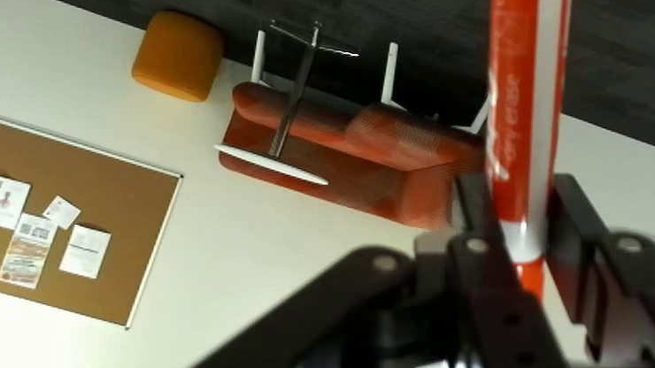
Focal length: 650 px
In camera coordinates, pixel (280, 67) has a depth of 502 cm.
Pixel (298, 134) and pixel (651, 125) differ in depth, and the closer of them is pixel (651, 125).
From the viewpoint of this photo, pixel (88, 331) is 481 cm away.
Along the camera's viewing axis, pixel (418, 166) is 477 cm out.
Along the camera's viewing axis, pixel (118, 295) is 486 cm out.
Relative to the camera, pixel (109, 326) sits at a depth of 483 cm.
